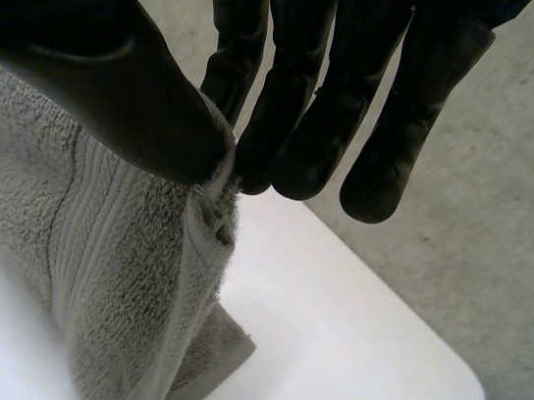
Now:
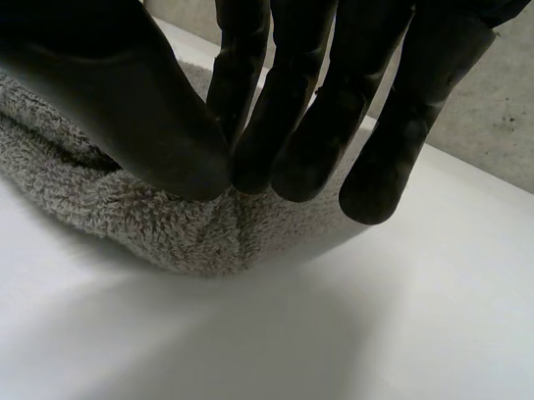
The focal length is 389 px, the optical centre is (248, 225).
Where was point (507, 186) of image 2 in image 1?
[314, 222]
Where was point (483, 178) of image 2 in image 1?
[299, 213]
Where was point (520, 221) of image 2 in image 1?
[298, 252]
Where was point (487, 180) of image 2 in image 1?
[301, 215]
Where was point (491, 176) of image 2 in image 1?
[308, 212]
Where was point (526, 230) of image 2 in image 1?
[293, 260]
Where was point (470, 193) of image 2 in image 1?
[275, 224]
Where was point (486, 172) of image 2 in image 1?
[307, 207]
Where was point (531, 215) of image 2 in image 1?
[313, 248]
